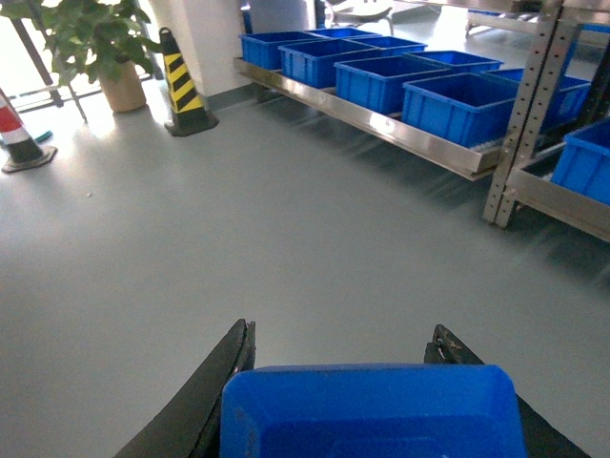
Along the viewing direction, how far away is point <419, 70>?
80.3 inches.
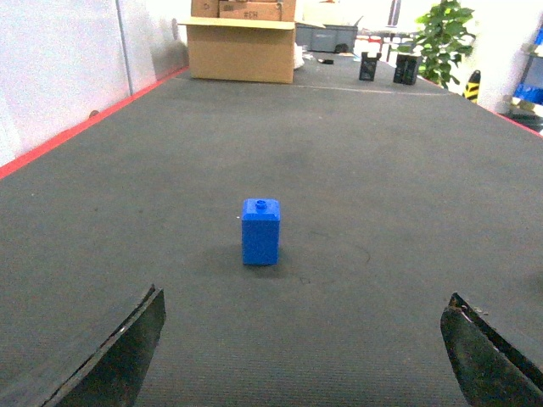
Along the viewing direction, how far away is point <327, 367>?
12.5 inches.
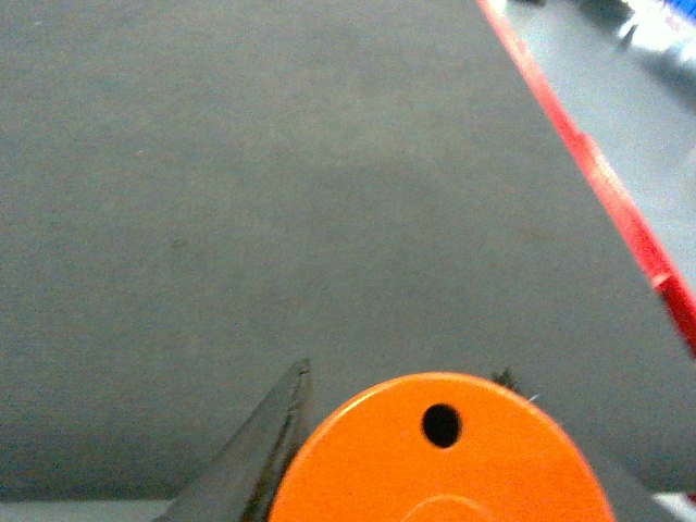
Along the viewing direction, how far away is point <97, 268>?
11.4 inches.
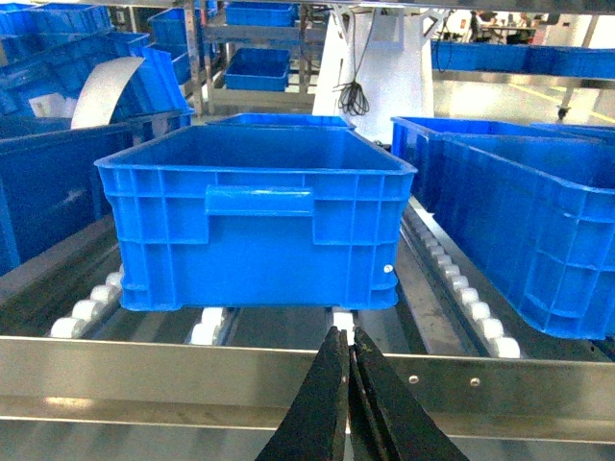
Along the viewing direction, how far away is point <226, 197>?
14.5 inches.
